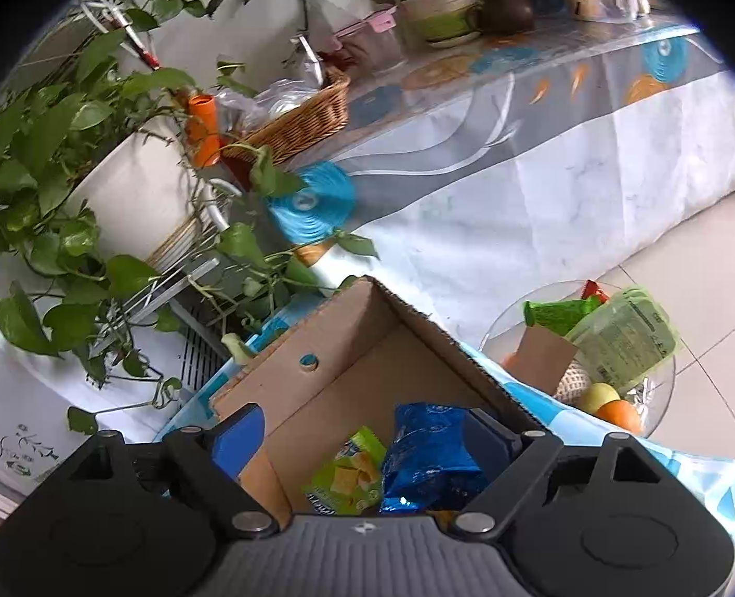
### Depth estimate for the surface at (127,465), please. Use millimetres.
about 64 millimeters

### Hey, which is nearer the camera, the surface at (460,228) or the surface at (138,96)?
the surface at (138,96)

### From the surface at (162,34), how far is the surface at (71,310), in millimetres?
about 536 millimeters

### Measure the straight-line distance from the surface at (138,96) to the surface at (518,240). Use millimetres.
about 545 millimeters

